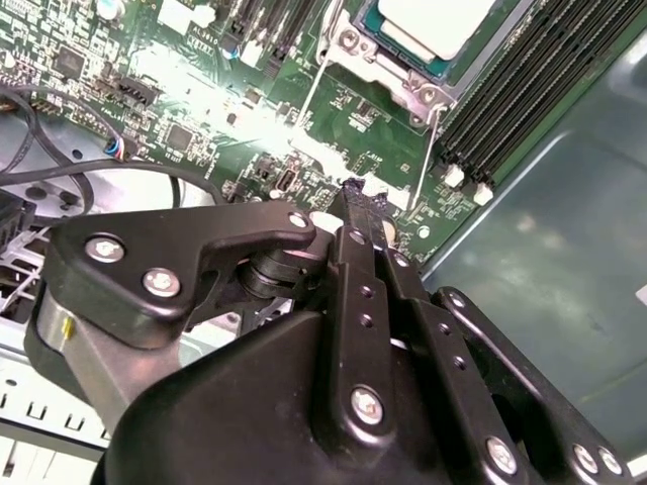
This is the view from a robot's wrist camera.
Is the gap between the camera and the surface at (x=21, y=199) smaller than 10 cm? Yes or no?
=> no
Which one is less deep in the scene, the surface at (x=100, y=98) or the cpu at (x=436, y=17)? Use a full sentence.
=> Comparing the surface at (x=100, y=98) and the cpu at (x=436, y=17), the smaller distance from the camera belongs to the cpu at (x=436, y=17).
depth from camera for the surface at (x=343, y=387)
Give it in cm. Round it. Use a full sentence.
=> Measured from the camera, the surface at (x=343, y=387) is 6 cm away.
